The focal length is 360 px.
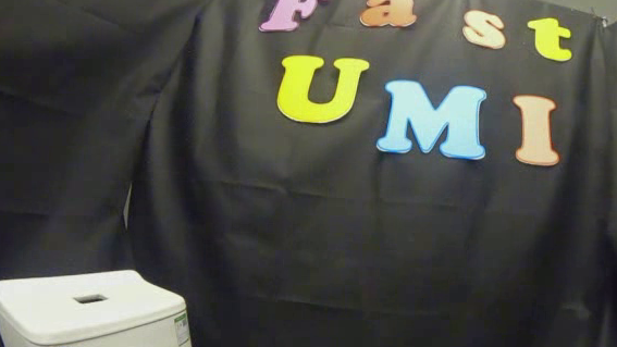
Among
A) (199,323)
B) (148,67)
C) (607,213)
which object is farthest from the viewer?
(148,67)

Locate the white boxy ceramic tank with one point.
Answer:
(88, 337)

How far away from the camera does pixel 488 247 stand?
3.286 feet

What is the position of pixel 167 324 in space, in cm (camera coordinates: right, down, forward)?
(-26.9, 28.4, 54.6)

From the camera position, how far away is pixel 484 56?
119.0 centimetres

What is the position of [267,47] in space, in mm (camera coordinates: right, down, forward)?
(-194, -581, 1367)

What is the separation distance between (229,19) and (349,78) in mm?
681

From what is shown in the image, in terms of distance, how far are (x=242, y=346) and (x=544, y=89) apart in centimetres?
154.1

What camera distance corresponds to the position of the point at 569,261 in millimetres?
904

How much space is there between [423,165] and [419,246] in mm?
302

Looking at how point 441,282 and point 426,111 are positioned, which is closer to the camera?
point 441,282

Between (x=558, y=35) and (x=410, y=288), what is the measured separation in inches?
53.20

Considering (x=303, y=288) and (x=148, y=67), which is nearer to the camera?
(x=303, y=288)

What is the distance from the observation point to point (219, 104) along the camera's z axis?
132.2cm

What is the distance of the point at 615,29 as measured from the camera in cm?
100.4

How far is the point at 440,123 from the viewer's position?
1.15 m

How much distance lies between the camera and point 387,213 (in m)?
1.09

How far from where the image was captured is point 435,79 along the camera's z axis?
3.926ft
